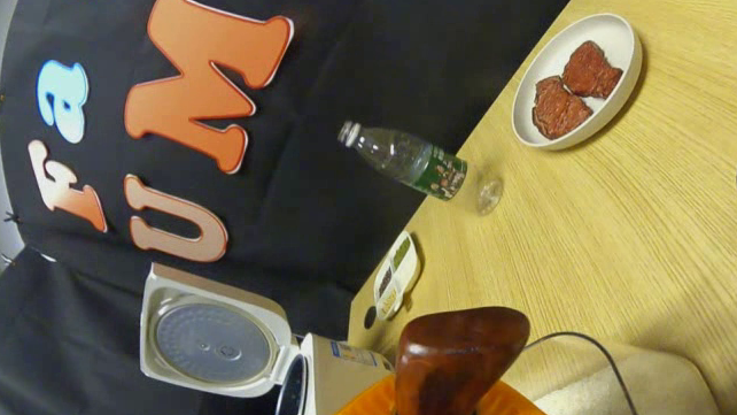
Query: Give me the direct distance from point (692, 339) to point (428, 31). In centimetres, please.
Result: 57.7
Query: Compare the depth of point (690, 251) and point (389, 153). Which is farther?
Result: point (389, 153)
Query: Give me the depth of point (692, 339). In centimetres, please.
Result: 14.0
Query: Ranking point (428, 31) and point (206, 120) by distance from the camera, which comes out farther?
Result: point (206, 120)
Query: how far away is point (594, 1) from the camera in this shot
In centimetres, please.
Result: 36.9
